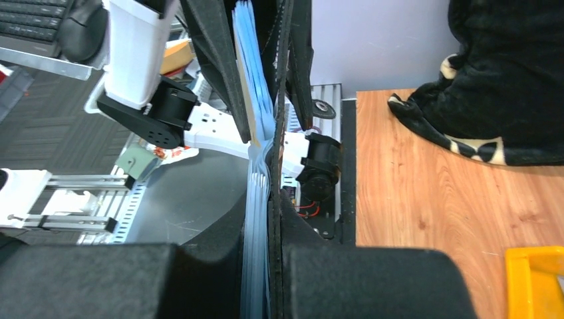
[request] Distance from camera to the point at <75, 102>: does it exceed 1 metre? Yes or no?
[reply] Yes
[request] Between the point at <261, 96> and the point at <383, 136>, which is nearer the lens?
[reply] It's the point at <261, 96>.
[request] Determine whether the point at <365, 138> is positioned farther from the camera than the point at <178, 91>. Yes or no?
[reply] Yes
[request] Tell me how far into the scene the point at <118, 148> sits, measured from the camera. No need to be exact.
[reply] 2.00 metres, roughly.
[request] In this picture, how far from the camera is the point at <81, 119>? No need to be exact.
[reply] Depth: 2.30 metres.
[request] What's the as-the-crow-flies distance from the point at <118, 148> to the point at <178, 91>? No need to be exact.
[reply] About 1.84 metres, straight-line.
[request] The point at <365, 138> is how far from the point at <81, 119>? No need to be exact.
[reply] That's roughly 2.47 metres.
